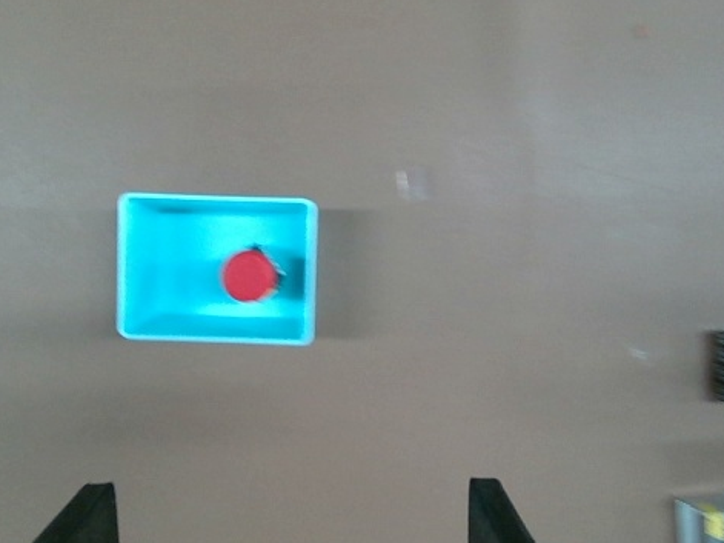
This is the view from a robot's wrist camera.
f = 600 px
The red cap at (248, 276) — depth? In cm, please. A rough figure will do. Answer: approximately 43 cm
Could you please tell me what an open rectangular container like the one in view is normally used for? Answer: Holding or storing small items
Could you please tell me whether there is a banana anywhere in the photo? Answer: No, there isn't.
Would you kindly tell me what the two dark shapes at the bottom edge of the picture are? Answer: They appear to be the two fingers of the gripper.
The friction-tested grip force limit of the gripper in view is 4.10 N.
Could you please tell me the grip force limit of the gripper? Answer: 4.10 N
